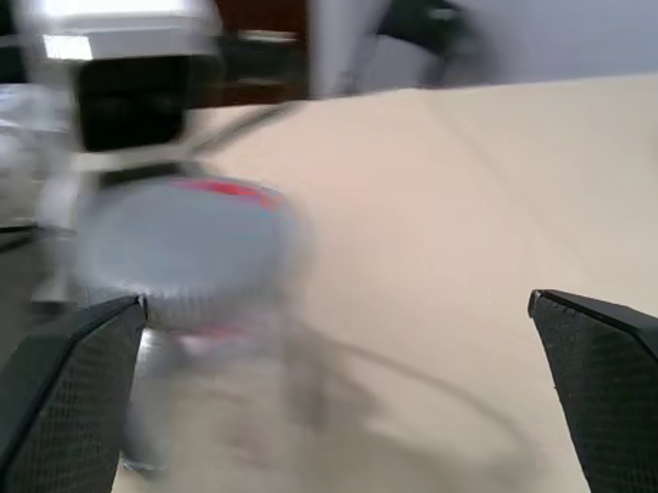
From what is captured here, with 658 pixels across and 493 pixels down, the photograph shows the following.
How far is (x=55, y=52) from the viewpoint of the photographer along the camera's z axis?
144 millimetres

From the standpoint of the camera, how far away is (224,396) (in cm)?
12.3

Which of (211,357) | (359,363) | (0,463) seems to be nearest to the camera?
(0,463)

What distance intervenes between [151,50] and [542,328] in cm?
12.1

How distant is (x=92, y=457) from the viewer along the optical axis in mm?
74

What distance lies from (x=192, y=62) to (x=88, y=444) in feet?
0.392

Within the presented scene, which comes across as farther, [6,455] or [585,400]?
[585,400]

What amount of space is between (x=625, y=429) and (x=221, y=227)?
86mm

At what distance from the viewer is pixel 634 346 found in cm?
7.5

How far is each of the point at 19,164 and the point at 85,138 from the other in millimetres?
105

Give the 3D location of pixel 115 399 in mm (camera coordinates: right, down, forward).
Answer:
(-33, 23, 84)

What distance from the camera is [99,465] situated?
76 mm

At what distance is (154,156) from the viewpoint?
0.619 ft

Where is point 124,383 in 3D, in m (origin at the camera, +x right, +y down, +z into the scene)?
(-0.033, 0.022, 0.088)

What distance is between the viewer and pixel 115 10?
148 millimetres

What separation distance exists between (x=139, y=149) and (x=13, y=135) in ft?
0.345

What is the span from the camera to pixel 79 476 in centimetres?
6.9

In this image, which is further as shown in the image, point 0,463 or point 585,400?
point 585,400

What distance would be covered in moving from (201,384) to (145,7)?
0.335 feet

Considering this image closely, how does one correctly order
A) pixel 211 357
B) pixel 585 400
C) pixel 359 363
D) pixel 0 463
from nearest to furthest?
pixel 0 463 < pixel 585 400 < pixel 211 357 < pixel 359 363

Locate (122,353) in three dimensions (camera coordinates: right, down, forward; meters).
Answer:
(-0.033, 0.017, 0.088)

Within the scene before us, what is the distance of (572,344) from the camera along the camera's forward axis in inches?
3.57

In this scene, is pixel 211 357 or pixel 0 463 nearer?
pixel 0 463
